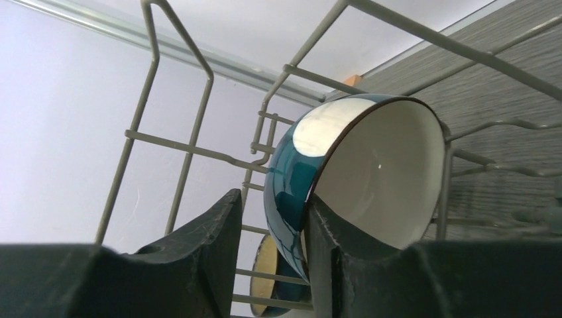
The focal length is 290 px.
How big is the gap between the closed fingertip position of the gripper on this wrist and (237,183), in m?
0.471

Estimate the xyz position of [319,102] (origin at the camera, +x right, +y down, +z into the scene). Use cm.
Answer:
(9.2, -13.4, 63.7)

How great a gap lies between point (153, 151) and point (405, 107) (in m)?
0.518

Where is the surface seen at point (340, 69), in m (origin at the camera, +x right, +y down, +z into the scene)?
(0.107, -0.158, 0.484)

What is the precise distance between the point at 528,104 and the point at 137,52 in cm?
59.9

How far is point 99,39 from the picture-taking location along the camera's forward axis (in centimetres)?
53.5

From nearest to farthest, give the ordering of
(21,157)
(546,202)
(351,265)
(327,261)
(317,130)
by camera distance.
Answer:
(351,265) → (327,261) → (317,130) → (546,202) → (21,157)

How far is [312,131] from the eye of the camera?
134 mm

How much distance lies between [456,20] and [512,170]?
19.2 cm

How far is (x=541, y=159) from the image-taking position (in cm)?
17.8

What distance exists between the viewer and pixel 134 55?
55.3 cm

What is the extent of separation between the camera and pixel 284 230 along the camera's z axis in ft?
0.441

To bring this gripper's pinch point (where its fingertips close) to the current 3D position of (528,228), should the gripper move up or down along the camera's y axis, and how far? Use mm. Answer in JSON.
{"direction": "down", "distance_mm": 22}

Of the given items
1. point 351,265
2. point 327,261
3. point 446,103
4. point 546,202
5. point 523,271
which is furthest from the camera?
point 446,103

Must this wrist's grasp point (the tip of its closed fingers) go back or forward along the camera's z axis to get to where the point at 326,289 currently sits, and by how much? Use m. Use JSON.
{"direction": "back", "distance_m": 0.069}

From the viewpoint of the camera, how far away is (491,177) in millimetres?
205

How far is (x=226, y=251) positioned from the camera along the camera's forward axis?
101 millimetres

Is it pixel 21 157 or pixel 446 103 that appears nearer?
pixel 446 103

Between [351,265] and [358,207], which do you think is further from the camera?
[358,207]

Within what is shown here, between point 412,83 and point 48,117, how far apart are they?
1.969 feet

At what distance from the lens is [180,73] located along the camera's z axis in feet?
1.894

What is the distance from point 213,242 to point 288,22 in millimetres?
380

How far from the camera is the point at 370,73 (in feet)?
1.502

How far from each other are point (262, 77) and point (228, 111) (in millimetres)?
101

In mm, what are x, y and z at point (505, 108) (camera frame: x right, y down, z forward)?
(169, -40, 210)

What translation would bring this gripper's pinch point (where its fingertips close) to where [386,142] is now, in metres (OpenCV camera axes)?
(0.068, -0.030, 0.020)

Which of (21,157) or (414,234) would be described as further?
(21,157)
